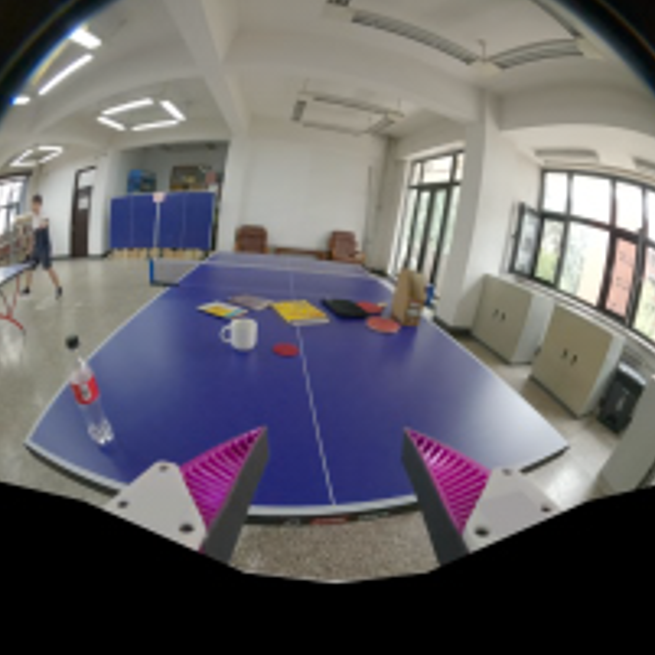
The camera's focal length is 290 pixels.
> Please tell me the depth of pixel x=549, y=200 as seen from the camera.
About 9.9 feet from the camera.
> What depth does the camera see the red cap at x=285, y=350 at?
It's roughly 3.2 feet from the lens.
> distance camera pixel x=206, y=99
That's 12.7 feet.
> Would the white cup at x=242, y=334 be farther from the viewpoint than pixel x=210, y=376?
Yes
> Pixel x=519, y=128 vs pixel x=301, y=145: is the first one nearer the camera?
Yes
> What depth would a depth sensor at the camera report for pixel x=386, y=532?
Somewhere near 3.8 feet.
